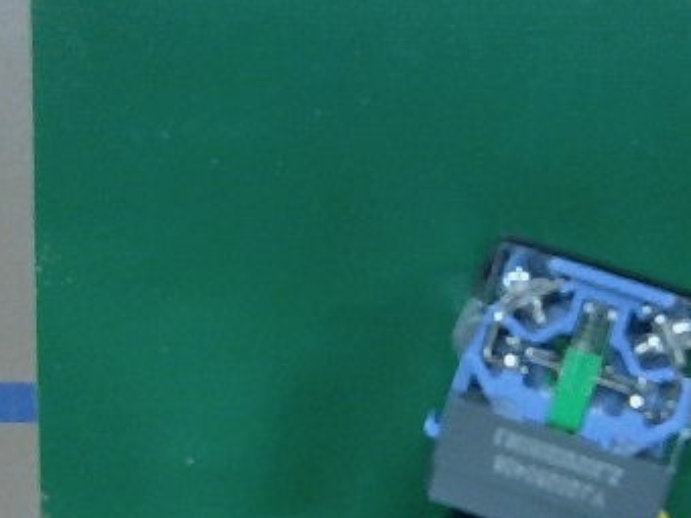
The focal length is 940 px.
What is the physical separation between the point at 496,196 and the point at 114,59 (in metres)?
0.065

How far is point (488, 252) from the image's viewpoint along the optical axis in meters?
0.149

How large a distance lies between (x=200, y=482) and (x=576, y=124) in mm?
85

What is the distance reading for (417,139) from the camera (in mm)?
150

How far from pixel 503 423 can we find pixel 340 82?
0.194 ft

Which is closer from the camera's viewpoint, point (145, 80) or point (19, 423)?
point (145, 80)

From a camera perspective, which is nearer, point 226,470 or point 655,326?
point 655,326

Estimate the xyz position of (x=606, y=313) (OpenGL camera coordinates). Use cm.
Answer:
(3.9, -0.8, -13.8)

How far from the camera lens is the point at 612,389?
136 mm

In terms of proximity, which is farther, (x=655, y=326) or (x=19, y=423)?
(x=19, y=423)

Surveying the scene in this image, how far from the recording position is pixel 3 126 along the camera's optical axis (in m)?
0.232

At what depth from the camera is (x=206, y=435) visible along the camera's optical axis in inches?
6.28

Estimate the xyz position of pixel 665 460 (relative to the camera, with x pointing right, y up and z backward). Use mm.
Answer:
(47, -29, -133)

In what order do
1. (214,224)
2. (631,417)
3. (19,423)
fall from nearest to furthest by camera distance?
(631,417)
(214,224)
(19,423)

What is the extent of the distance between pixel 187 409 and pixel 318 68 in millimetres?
60

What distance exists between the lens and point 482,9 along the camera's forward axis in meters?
0.146

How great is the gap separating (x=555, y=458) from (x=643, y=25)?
0.068 meters

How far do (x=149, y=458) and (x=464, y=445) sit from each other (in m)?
0.055

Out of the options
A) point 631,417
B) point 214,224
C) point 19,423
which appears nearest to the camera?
point 631,417

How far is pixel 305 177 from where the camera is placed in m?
0.152

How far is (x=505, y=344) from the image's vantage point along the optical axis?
5.54 inches

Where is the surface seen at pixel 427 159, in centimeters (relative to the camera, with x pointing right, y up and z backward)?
(1.3, 1.6, -15.0)

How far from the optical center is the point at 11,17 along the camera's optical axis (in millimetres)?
229
